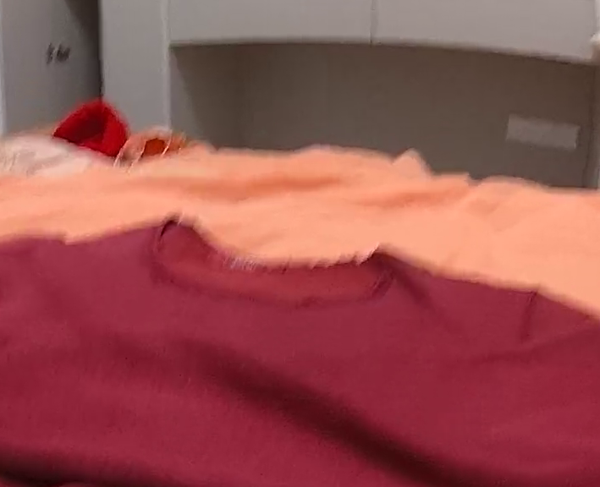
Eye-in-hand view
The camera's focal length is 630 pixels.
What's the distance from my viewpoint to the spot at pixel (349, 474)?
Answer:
20.5 centimeters.
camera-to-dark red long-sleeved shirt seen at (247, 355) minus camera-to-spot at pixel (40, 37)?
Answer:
-193.8 centimeters.
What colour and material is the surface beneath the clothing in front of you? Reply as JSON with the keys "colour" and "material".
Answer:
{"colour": "orange", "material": "fabric"}
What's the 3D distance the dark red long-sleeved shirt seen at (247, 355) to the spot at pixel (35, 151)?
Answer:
101.1 centimeters.
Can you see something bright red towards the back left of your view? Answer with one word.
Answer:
Yes
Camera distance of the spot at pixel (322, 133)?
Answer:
244.2 centimeters.
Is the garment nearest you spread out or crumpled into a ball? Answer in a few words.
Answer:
Spread out
